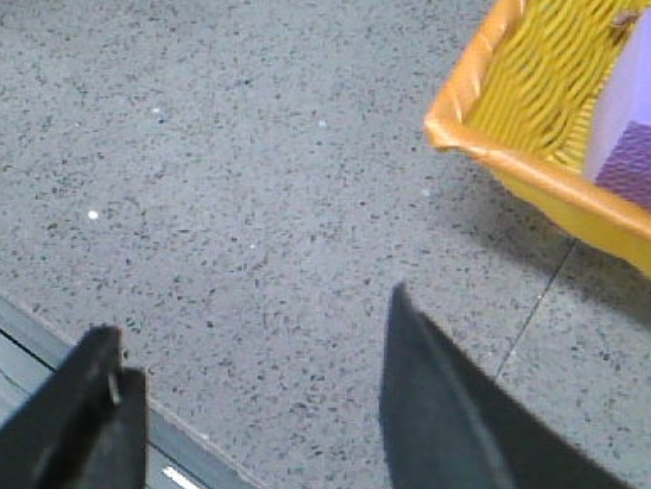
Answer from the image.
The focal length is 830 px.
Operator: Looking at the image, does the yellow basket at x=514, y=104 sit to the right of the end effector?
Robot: Yes.
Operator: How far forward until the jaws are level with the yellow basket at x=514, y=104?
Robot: 0.22 m.
